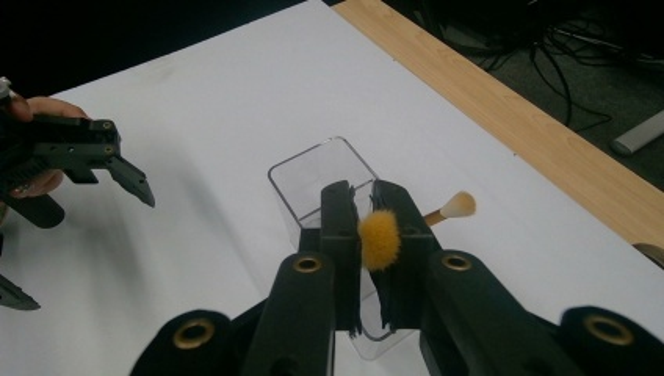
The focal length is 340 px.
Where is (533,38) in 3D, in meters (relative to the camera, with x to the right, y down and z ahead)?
(0.911, -0.678, 1.516)

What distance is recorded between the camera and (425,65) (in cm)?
47.6

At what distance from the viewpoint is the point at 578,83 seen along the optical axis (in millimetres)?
1416

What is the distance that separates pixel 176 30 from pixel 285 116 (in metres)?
0.33

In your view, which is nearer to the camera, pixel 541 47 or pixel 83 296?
pixel 83 296

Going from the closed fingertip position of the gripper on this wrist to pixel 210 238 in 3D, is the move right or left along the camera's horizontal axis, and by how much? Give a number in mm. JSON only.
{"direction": "left", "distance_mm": 121}

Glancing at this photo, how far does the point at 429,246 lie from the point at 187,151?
35.7 cm

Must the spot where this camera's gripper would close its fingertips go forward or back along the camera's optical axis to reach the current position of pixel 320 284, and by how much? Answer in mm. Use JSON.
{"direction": "back", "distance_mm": 48}

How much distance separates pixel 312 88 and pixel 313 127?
68mm

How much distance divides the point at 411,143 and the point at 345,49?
188 millimetres

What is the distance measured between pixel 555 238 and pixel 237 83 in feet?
1.29

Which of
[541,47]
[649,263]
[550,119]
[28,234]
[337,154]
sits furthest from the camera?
[541,47]

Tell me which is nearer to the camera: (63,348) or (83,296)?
(63,348)

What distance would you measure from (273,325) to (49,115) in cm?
28.1

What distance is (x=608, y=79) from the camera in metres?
1.43

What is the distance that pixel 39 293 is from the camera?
0.29m

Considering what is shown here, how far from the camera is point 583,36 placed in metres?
1.56

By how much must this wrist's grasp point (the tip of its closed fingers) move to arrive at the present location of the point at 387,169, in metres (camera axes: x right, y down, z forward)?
(0.050, -0.028, 0.243)

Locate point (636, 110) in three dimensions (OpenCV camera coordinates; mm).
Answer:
(1201, -308, 1324)

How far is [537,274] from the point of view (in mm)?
288

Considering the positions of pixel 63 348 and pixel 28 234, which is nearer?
pixel 63 348

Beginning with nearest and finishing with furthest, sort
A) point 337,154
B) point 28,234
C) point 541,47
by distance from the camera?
point 337,154
point 28,234
point 541,47

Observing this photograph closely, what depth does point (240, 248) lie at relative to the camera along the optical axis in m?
0.31

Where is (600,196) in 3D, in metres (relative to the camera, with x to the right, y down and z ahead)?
(0.277, 0.008, 0.346)

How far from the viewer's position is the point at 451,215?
0.18 m

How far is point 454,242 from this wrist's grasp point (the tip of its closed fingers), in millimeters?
223

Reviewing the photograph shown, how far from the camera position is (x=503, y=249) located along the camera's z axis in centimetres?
30.1
